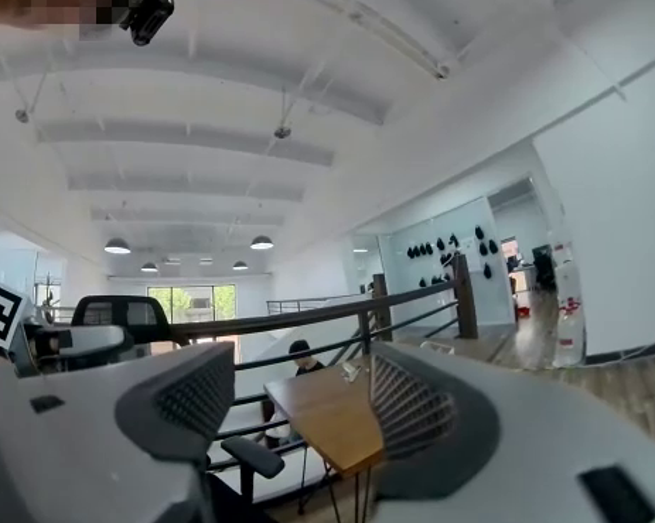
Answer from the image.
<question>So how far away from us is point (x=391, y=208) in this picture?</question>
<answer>3.08 m.</answer>
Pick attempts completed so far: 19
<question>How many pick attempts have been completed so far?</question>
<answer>So far, 19 pick attempts have been completed.</answer>
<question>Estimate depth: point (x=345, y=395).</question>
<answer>0.73 m.</answer>
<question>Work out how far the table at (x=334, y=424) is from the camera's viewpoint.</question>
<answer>0.55 m.</answer>
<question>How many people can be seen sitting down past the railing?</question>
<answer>There is one person sitting there.</answer>
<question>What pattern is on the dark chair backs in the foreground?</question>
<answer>A mesh-like grid</answer>
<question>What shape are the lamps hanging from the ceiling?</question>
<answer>Dome-shaped</answer>
